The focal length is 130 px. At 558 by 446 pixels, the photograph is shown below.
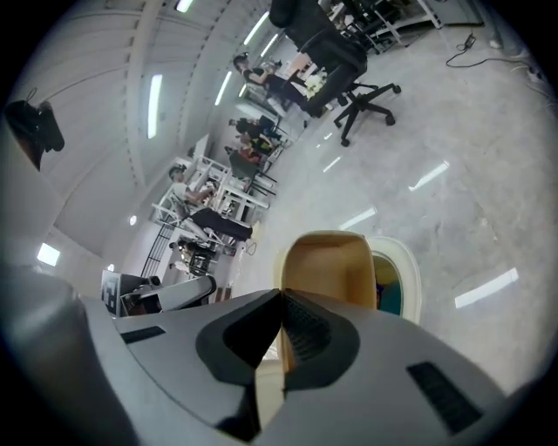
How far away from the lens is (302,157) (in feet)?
5.25

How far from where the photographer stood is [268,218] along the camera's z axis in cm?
177.6

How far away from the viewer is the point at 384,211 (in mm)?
523

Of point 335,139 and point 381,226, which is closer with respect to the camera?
point 381,226

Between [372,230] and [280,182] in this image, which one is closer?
[372,230]

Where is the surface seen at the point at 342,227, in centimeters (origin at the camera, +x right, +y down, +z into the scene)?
(33.1, 2.8, 70.7)

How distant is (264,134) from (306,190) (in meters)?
2.27

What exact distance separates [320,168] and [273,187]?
1.15 meters

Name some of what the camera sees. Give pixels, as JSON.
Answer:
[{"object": "container", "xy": [330, 266]}]

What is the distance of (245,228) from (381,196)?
1716 millimetres

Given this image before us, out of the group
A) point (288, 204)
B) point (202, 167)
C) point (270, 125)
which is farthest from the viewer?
point (202, 167)

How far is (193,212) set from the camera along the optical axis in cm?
156.3

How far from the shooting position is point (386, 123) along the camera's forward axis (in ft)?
1.93

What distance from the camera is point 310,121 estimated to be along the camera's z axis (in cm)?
186.7

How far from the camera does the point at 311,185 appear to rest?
1154 mm

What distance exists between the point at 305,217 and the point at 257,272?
0.87 m

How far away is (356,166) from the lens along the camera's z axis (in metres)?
0.76

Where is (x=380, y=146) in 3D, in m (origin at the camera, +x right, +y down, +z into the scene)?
(0.587, -0.460, 0.628)
